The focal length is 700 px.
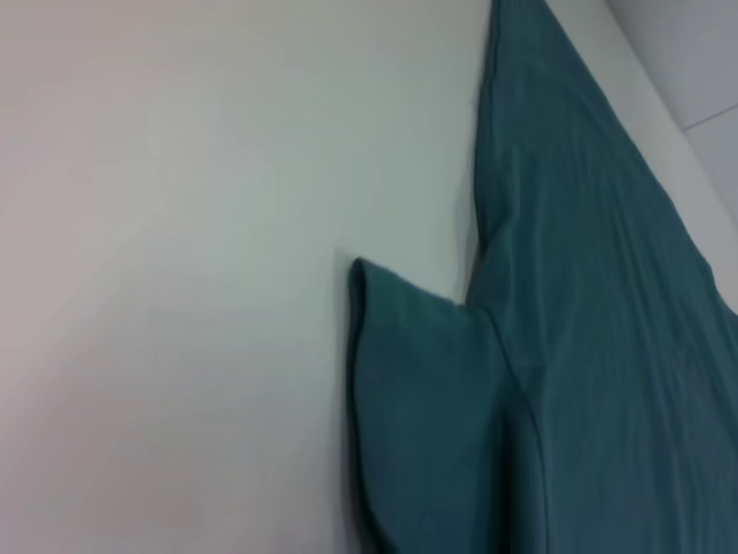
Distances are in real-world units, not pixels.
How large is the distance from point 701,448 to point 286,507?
1.355 feet

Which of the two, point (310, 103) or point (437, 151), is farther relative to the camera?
point (437, 151)

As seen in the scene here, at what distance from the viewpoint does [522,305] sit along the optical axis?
1.068ft

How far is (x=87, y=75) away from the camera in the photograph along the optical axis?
0.18m

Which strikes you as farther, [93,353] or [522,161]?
[522,161]

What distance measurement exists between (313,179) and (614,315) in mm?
282

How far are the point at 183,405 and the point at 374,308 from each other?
91mm

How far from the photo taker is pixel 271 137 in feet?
0.77

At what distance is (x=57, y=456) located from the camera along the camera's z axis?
0.460 ft

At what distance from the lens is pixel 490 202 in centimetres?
34.6

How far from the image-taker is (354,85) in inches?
11.60

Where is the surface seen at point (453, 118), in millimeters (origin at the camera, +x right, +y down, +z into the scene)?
(49, -86, 368)

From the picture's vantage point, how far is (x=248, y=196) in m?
0.21

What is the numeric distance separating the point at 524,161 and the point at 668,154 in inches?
19.50

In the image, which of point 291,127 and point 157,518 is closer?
point 157,518

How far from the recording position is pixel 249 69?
23.9 centimetres

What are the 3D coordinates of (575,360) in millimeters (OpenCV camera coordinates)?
(112, 41, 369)

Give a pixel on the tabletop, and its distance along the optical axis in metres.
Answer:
[173, 289], 0.178 metres
